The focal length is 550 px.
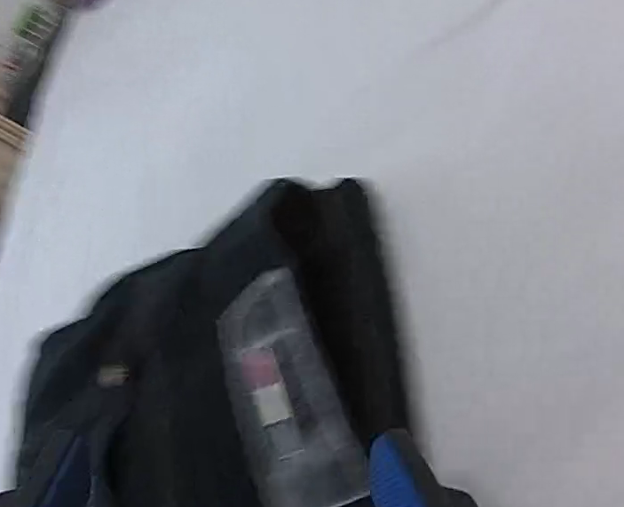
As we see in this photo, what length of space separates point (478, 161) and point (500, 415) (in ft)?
0.350

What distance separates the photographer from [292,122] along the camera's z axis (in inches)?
13.07

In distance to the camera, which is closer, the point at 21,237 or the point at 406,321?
the point at 406,321

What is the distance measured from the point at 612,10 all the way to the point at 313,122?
0.182 meters

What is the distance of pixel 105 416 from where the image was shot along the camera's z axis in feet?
0.819

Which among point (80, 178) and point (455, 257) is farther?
point (80, 178)

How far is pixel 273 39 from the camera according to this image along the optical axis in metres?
0.406

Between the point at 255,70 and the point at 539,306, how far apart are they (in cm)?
29.8

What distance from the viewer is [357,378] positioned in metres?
0.190

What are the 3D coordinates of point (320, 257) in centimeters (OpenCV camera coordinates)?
(0.4, 0.1, 22.6)

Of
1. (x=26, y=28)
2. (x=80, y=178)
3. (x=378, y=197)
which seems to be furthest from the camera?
(x=26, y=28)

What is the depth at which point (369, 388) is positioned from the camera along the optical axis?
18.6 centimetres

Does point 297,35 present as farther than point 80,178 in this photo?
No

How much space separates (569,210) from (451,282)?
5.3cm

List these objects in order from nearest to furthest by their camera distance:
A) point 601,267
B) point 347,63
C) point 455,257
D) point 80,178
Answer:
point 601,267 → point 455,257 → point 347,63 → point 80,178

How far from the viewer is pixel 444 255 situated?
212 millimetres

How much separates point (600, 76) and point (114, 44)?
737 millimetres

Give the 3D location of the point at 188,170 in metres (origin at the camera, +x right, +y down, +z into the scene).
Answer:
(-0.090, -0.062, 0.395)

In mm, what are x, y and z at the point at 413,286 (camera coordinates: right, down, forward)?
(40, 13, 215)

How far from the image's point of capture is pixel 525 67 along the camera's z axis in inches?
9.01

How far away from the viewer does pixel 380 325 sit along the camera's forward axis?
0.201 metres

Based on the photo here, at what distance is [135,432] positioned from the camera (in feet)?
0.764

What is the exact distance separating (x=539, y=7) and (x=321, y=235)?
0.534 feet
